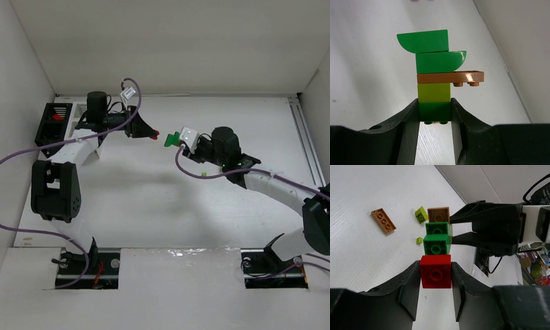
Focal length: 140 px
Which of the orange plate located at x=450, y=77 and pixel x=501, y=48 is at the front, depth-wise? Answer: the orange plate located at x=450, y=77
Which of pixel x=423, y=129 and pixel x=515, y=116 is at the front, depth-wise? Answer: pixel x=423, y=129
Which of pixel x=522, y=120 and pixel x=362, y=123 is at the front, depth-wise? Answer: pixel x=362, y=123
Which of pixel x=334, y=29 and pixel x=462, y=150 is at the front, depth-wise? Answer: pixel x=462, y=150
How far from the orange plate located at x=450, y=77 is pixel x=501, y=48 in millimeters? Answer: 456 mm
